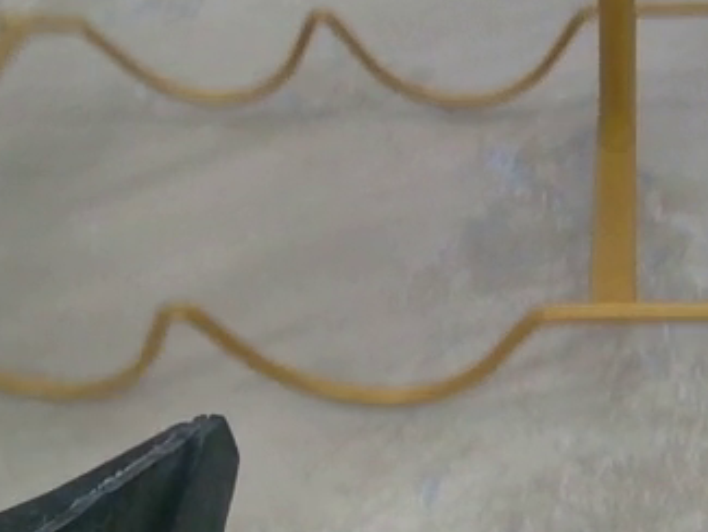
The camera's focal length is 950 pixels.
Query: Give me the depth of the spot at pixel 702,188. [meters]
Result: 0.325 metres or so.
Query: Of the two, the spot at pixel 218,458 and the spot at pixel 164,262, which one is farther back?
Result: The spot at pixel 164,262 is farther.
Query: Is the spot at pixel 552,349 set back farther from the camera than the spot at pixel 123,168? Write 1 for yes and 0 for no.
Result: 0
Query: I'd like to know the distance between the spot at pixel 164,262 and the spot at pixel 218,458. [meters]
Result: I'd say 0.208 metres.
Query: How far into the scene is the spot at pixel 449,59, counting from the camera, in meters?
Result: 0.409 metres.
